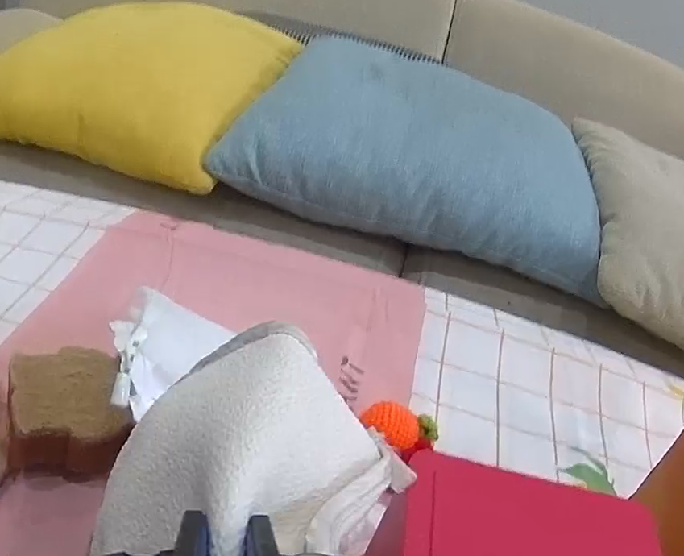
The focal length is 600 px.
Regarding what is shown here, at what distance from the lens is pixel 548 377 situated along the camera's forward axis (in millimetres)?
484

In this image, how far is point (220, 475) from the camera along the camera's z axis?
0.433 feet

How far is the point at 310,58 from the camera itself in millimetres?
757

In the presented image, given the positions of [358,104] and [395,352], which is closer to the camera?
[395,352]

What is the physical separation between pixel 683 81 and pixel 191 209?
110.8 centimetres

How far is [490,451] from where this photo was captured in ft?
1.32

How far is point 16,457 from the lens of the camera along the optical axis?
0.28 meters

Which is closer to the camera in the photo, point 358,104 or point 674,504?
point 674,504

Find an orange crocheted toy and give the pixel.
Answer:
[391, 428]

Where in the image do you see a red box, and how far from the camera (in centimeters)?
[536, 545], 19.8 centimeters

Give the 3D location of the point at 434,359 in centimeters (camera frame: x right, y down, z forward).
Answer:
(7.4, 6.2, 47.1)

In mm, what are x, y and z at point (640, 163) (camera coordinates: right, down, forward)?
(392, -161, 710)

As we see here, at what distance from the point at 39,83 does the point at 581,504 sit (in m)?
0.69

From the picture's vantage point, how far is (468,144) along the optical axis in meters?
0.63

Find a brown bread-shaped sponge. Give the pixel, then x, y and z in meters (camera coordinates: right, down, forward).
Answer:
[64, 408], at (-0.147, 0.067, 0.293)

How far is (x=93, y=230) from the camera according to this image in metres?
0.53

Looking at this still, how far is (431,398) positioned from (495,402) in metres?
0.06

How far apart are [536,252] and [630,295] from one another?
10.5cm

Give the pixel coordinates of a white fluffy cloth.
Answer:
[246,440]

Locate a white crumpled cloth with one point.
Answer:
(173, 343)

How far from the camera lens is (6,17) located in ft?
3.52
